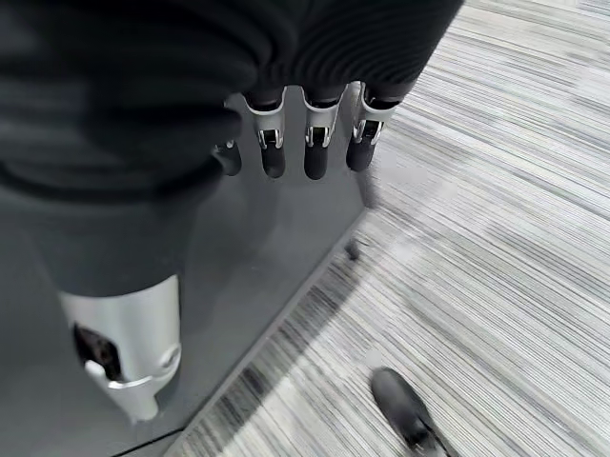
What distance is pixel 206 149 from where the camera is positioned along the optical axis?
0.201 feet

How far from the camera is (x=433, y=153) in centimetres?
69.5

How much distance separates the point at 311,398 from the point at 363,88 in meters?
0.624

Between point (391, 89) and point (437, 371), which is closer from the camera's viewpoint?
point (391, 89)

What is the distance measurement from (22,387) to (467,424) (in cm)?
62.0

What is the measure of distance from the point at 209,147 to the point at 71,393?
20.2 centimetres

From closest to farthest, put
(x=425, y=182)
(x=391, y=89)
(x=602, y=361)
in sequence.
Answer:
(x=391, y=89)
(x=602, y=361)
(x=425, y=182)

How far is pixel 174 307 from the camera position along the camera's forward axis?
8.3 cm

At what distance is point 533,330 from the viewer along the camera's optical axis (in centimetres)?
52.6

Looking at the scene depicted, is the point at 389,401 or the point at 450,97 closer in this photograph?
the point at 389,401

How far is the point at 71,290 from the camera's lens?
65 mm

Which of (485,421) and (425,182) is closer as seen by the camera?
(485,421)

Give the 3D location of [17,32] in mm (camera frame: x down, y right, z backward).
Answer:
(-26, -34, -36)

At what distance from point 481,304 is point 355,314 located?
23.5 cm

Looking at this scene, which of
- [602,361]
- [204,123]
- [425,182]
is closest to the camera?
[204,123]

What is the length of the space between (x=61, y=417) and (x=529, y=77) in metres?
0.968

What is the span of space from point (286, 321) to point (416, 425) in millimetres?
311

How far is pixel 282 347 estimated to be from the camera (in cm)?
66.6

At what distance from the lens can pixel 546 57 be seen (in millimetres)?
671

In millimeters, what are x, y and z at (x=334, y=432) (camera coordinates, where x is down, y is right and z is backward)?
(364, 83, -576)

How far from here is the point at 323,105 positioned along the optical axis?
0.463ft

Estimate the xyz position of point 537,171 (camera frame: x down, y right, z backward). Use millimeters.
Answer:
(-145, 500, -607)

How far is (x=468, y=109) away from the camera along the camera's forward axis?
69.9 cm
